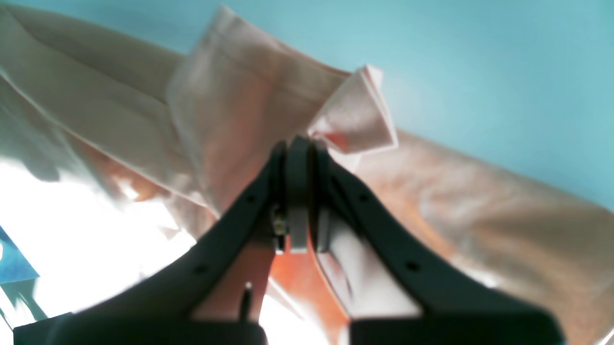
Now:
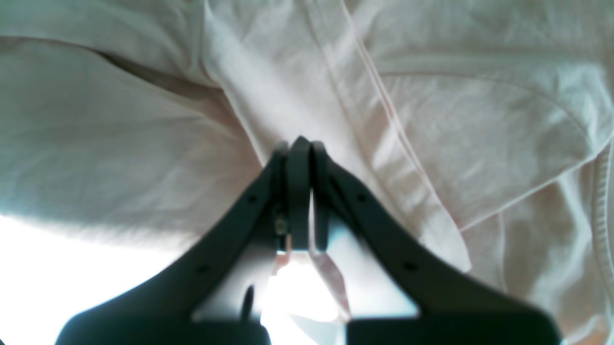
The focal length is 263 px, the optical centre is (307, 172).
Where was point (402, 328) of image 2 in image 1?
on the gripper
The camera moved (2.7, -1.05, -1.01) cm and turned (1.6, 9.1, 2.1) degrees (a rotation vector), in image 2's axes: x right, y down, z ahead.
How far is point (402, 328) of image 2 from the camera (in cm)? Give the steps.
Match in image 1: it moves with the camera, so can't triangulate
Depth: about 4.0 cm
